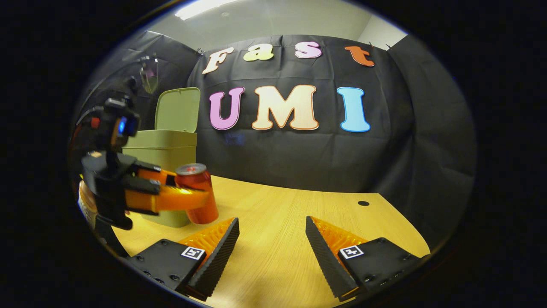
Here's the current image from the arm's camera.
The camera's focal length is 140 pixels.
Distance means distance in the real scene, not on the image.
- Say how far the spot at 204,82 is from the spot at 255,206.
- 1.142 m
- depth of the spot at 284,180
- 0.702 m
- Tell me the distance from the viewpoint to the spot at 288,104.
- 0.666 m
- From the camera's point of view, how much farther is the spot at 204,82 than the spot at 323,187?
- 0.227 m
